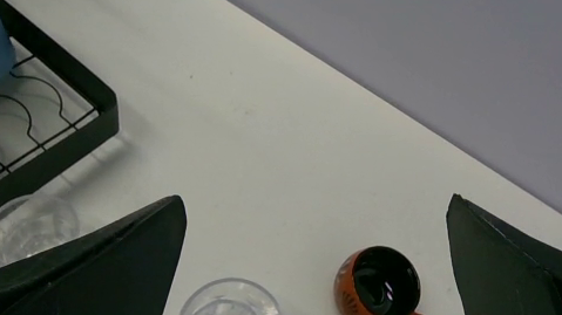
Prompt: If you covered the half of the photo that doesn't show the dark orange cup, which half would stay visible, right or left?
A. right B. left
Response: A. right

Prompt: Which direction, right or left, would the dark orange cup travel in this view if relocated to the gripper's other side?
A. left B. right
Response: A. left

